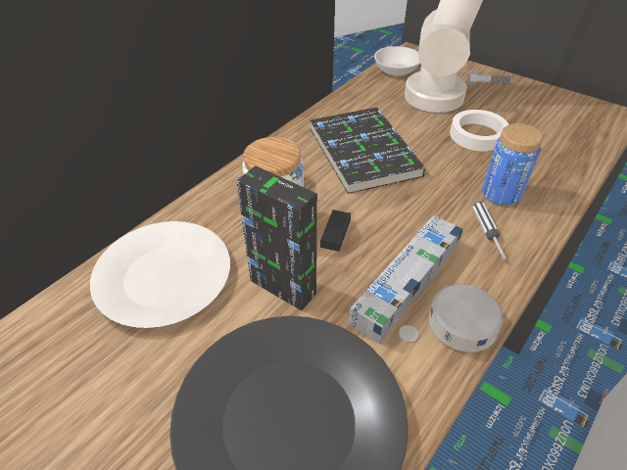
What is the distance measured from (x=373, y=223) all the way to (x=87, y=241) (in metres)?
0.596

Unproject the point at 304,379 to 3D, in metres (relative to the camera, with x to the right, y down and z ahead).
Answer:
(-0.011, 0.172, 0.590)

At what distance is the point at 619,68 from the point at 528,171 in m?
0.412

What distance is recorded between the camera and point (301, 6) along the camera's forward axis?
1.202 meters

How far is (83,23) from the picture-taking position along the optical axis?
79.1 centimetres

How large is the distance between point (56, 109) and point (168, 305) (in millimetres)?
416

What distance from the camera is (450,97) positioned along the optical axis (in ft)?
3.214

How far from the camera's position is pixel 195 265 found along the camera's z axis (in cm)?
71.4

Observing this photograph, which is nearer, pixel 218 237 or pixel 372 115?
pixel 218 237

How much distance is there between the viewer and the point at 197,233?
0.746 m

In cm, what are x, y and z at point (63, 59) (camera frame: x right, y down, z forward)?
(-40.7, -28.6, 78.9)

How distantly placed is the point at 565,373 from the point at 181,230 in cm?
135.1

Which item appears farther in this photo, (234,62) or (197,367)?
(234,62)

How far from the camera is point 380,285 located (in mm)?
648

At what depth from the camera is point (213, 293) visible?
664 mm

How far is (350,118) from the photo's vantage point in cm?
95.4

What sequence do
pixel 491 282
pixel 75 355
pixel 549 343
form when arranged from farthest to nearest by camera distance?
pixel 549 343 > pixel 491 282 > pixel 75 355
